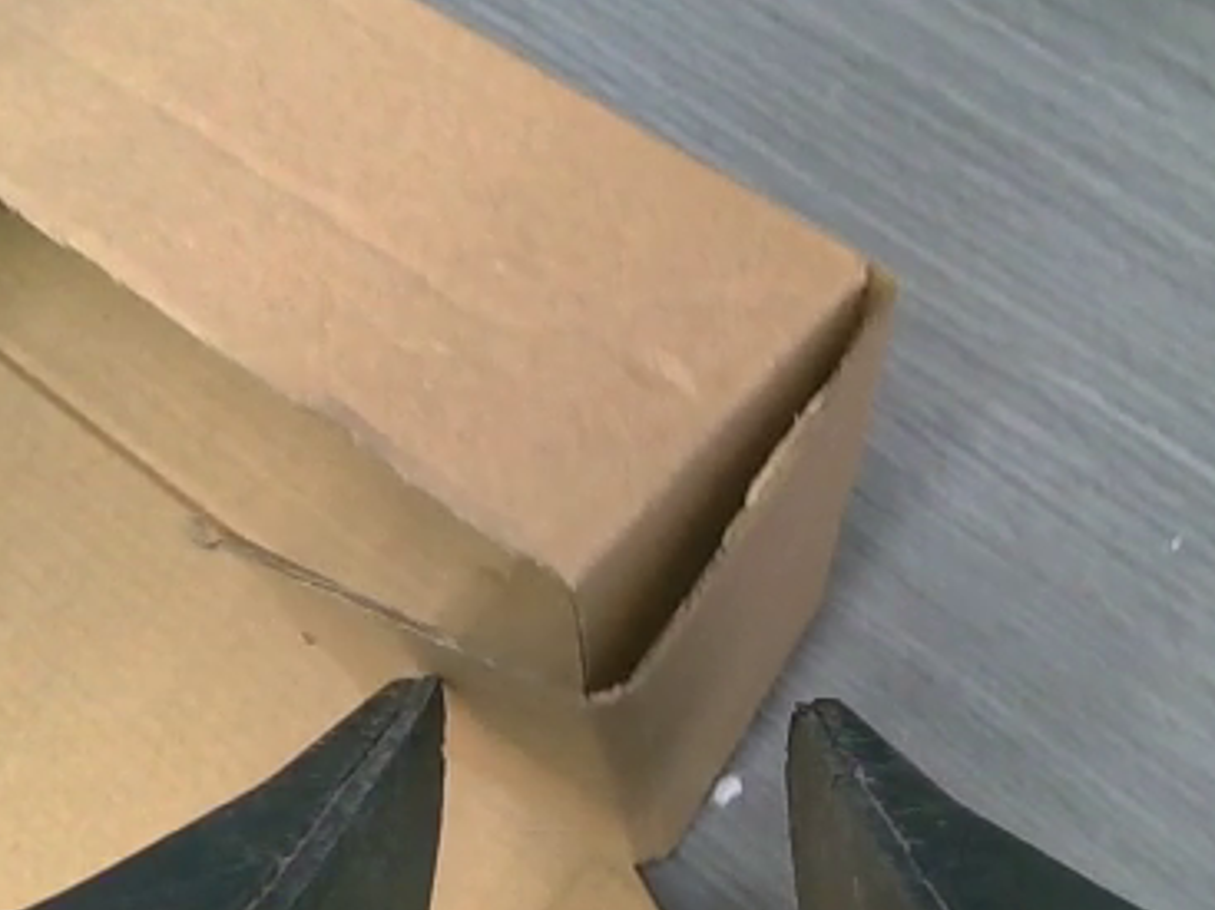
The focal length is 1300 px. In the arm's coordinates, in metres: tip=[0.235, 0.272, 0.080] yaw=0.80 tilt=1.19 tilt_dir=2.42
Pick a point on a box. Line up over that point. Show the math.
Box: at (322, 365)
Where the gripper would land: (609, 720)
Error right in the picture ≈ -0.023 m
Error up in the picture ≈ 0.028 m
Picture right, in the arm's axes = (cos(yaw), sin(yaw)) = (cos(0.80), sin(0.80)) = (0.697, 0.717)
Picture up, in the arm's axes = (-sin(yaw), cos(yaw)) = (-0.717, 0.697)
Move = error right × picture right + error up × picture up = -0.023 × (0.697, 0.717) + 0.028 × (-0.717, 0.697) = (-0.036, 0.003) m
New position = tip + move = (0.235, 0.272) + (-0.036, 0.003) = (0.199, 0.275) m
Distance to move = √((-0.036)² + 0.003²) = 0.036 m
Lined up already (within 0.02 m)? 0.036 ≥ 0.02, so no
